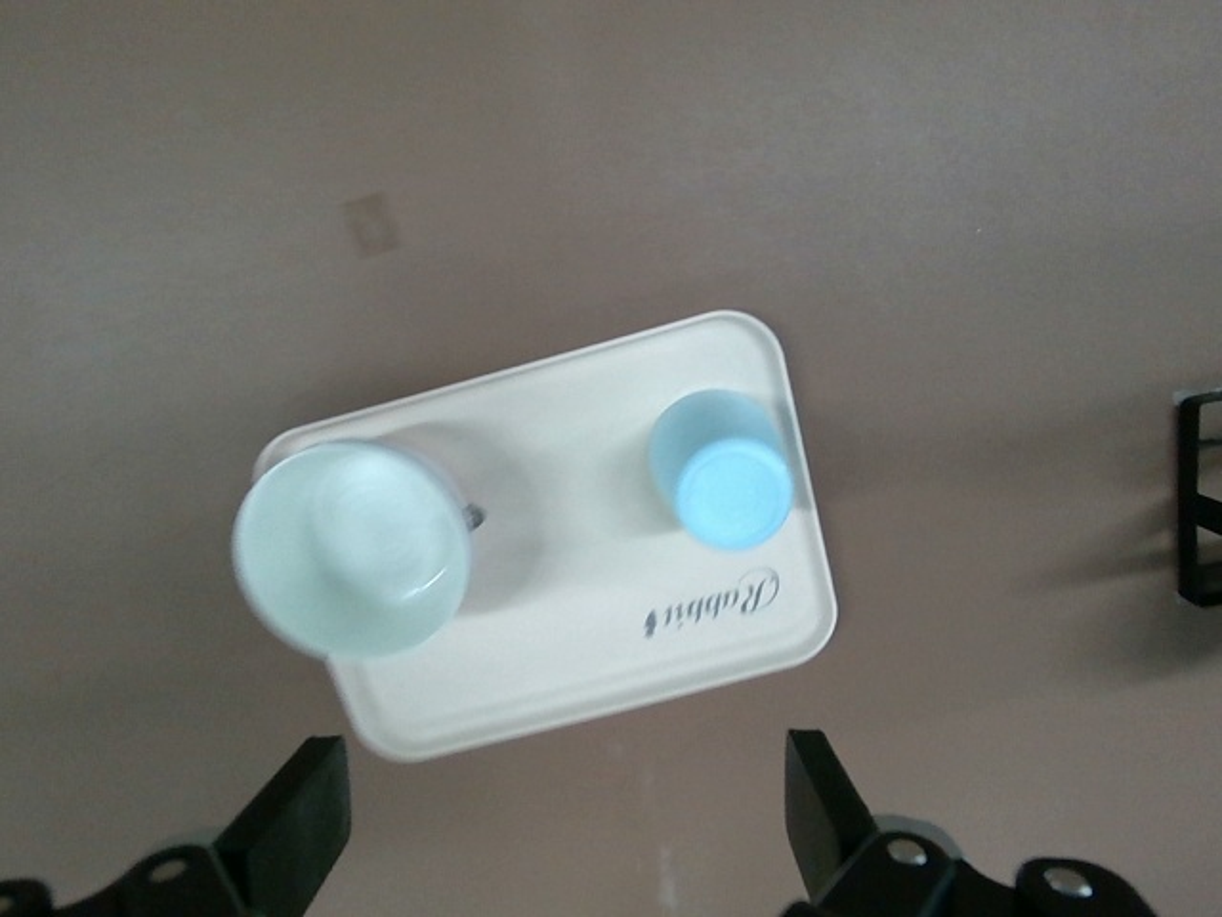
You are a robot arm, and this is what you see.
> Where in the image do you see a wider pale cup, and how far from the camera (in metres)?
(x=354, y=551), 0.421 m
